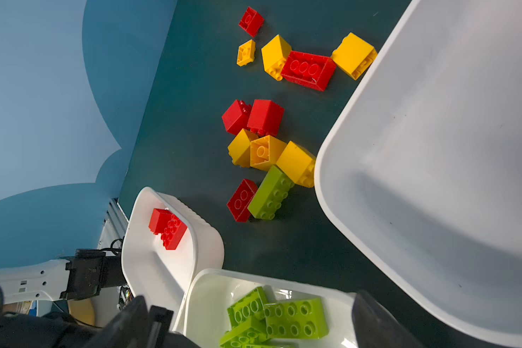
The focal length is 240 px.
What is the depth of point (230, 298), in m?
0.32
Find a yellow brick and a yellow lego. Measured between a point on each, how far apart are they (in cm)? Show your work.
Yellow brick: at (296, 162), depth ≈ 26.5 cm
Yellow lego: at (354, 55), depth ≈ 25.8 cm
Difference in the image plane ≈ 12.5 cm
Depth difference = 26.5 − 25.8 = 0.7 cm
Total distance = √(difference in the image plane² + depth difference²) = √(12.5² + 0.7²) = 12.5 cm
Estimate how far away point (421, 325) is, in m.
0.19
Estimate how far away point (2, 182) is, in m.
0.63
